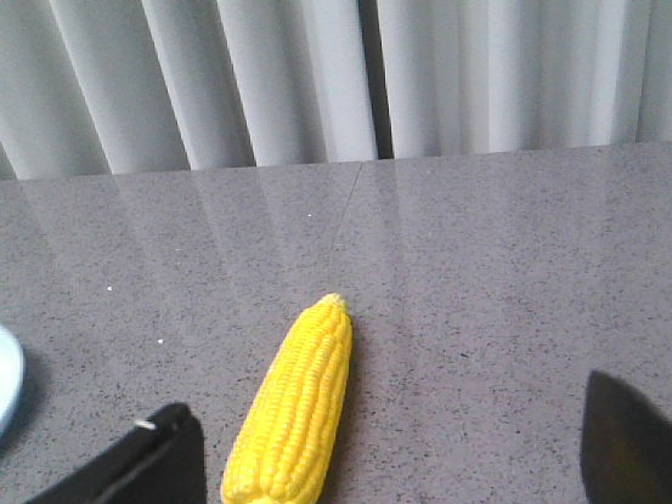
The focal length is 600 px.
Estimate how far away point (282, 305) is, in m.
0.489
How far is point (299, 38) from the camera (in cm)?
68.9
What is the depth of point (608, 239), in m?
0.517
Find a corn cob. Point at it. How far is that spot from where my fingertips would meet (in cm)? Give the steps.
Where the fingertips would meet: at (400, 441), depth ≈ 11.7 cm
Corn cob: at (282, 449), depth ≈ 30.2 cm
Forward = object depth − fingertip depth = 30.2 − 11.7 = 18.5 cm
Right of the fingertips ≈ -5.5 cm
Down from the fingertips ≈ 5.5 cm
Total distance = √(forward² + right² + down²) = √(18.5² + (-5.5)² + 5.5²) = 20.1 cm
